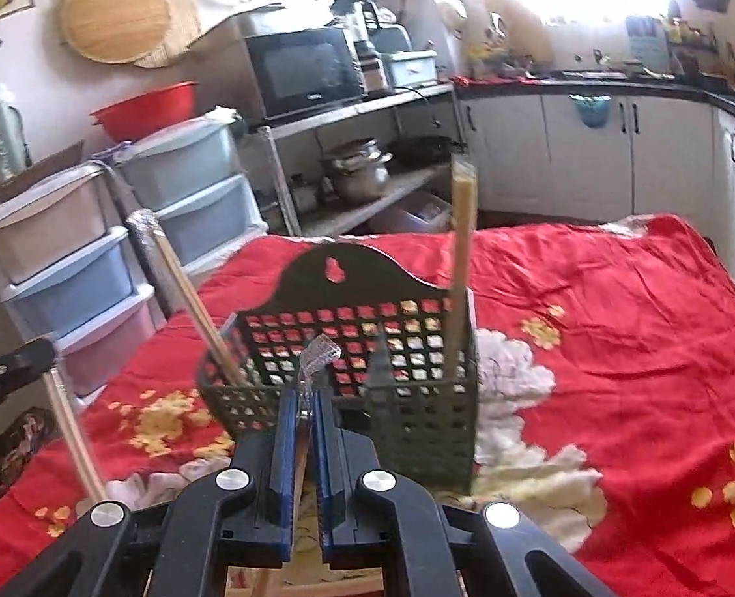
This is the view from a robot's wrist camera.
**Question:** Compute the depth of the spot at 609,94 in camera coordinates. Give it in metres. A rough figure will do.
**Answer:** 1.26 m.

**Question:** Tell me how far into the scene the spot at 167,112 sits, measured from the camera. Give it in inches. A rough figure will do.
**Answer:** 32 in.

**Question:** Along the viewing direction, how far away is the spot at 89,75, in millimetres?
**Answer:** 839 mm.

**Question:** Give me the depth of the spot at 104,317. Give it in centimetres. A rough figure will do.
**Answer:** 77 cm.

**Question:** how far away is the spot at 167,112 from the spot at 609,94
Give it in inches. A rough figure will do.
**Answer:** 63 in.

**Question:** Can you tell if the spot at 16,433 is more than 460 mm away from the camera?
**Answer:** Yes.

